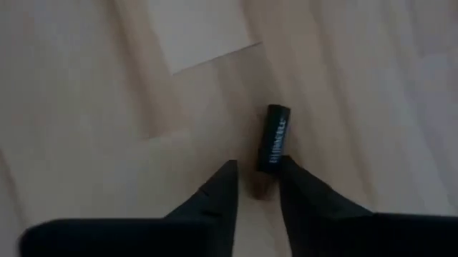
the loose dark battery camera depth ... 8.6 centimetres
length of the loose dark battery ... 2.6 centimetres
